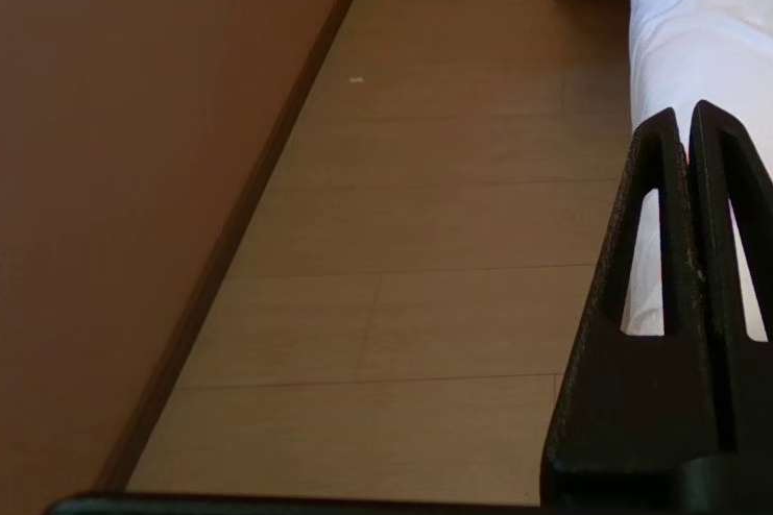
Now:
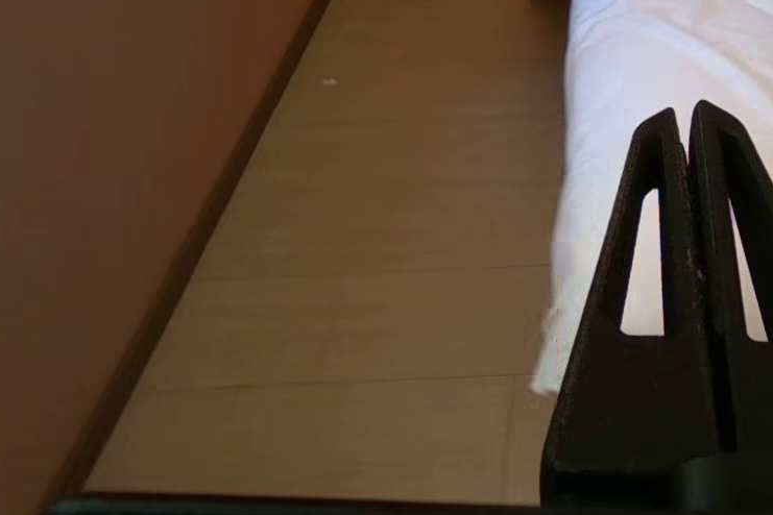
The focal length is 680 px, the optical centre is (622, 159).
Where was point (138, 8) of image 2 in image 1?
[176, 4]
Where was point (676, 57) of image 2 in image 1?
[753, 56]
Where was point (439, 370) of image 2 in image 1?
[480, 370]
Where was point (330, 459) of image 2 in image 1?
[373, 459]
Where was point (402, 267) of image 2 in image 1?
[438, 266]
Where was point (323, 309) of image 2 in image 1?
[360, 307]
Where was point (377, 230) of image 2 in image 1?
[411, 229]
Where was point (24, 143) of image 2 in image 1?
[71, 138]
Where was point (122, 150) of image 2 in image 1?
[161, 147]
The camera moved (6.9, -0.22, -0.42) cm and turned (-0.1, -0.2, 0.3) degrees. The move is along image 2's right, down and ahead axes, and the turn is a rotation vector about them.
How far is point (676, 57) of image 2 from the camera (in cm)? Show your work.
Match in image 1: (753, 56)
Lens distortion: small
With the camera's turn undone = (753, 56) rotated by (0.1, 0.2, -0.3) degrees = (755, 54)
Shift in x = 755 - 676 = 79 px
Pixels from centre = 755 - 622 = 133 px
Depth = (focal length * move right - pixels from centre * move ahead) / shift = (680 * 6.9 - 133 * (-0.42)) / 79 = (4692 - (-55.86)) / 79 = 4747.86 / 79 = 60.1 cm
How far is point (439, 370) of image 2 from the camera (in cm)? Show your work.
Match in image 1: (480, 370)
Lens distortion: small
With the camera's turn undone = (480, 370) rotated by (0.1, 0.2, -0.3) degrees = (484, 369)
Shift in x = 484 - 439 = 45 px
Pixels from centre = 484 - 622 = -138 px
Depth = (focal length * move right - pixels from centre * move ahead) / shift = (680 * 6.9 - (-138) * (-0.42)) / 45 = (4692 - 57.96) / 45 = 4634.04 / 45 = 103.0 cm
